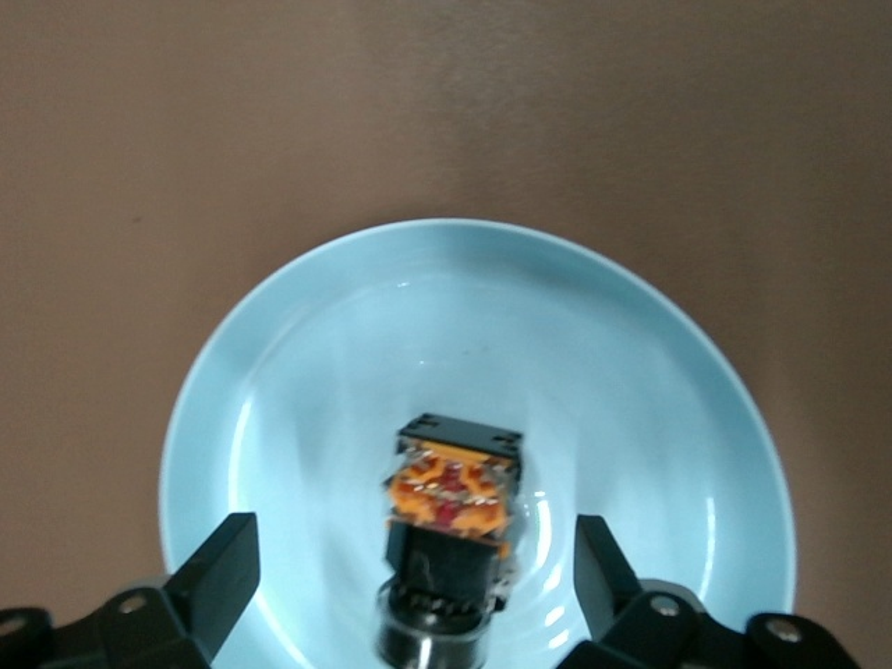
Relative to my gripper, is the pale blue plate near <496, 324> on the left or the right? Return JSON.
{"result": "right"}
